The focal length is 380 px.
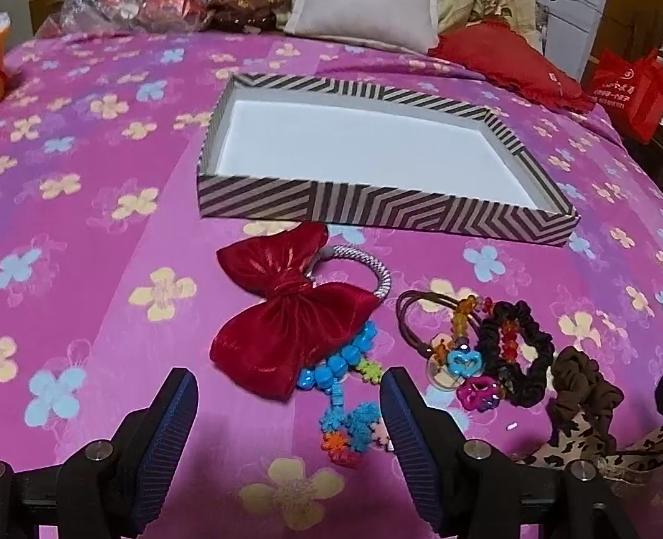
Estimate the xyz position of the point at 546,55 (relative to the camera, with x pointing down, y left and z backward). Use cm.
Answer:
(-75.6, -79.2, -105.8)

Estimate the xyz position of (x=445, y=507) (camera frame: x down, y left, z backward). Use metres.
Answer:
(0.046, -0.024, -0.063)

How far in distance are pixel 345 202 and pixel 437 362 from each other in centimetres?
12.4

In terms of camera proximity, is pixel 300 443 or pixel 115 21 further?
pixel 115 21

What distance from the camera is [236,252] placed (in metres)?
0.224

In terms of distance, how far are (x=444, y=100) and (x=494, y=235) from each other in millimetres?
226

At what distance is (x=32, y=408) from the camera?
14.5cm

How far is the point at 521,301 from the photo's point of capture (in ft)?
0.751

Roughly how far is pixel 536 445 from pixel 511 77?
2.600 ft

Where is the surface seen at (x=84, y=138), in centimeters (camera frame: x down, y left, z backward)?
(-14.3, 25.7, -32.7)

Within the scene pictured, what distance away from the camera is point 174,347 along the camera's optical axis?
0.191 metres

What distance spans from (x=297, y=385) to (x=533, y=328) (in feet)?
0.521

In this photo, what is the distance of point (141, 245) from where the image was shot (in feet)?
0.780

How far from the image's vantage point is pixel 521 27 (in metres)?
0.888

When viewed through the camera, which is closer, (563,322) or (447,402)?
(447,402)

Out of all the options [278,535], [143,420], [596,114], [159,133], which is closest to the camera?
[143,420]

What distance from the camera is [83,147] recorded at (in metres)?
0.313

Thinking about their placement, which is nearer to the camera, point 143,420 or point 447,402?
point 143,420

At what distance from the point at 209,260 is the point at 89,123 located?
271mm

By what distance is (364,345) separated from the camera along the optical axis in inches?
7.67

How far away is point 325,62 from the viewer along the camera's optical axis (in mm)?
535

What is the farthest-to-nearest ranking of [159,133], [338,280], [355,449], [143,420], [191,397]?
[159,133] → [338,280] → [355,449] → [191,397] → [143,420]

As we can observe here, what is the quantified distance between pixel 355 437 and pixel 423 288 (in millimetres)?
119
